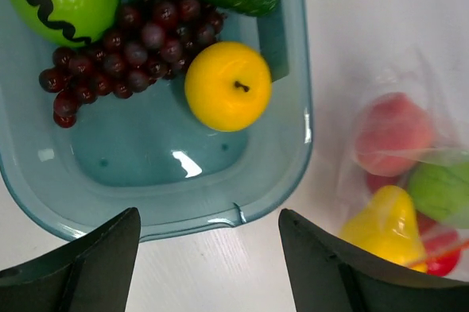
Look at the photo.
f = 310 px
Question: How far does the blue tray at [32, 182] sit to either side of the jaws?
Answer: 13.7 centimetres to the left

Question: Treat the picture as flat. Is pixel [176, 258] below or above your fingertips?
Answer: below

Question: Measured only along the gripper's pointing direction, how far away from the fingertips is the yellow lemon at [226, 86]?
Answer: about 14.9 centimetres

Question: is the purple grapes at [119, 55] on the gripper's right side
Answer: no

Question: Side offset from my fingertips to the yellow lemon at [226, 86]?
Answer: 1.0 centimetres to the right

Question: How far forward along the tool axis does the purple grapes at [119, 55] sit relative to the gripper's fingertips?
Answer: about 16.3 centimetres

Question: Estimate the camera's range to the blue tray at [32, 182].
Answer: about 23.1 centimetres

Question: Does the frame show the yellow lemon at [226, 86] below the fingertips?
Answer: no

